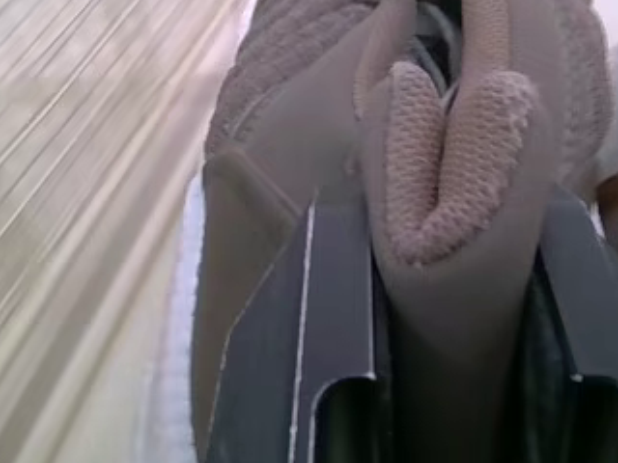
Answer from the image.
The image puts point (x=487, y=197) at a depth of 7 cm.
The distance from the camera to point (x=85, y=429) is 19 cm.
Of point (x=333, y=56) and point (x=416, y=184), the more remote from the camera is point (x=333, y=56).
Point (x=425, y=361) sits 7 cm from the camera.
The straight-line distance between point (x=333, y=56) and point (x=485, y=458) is 7 cm.
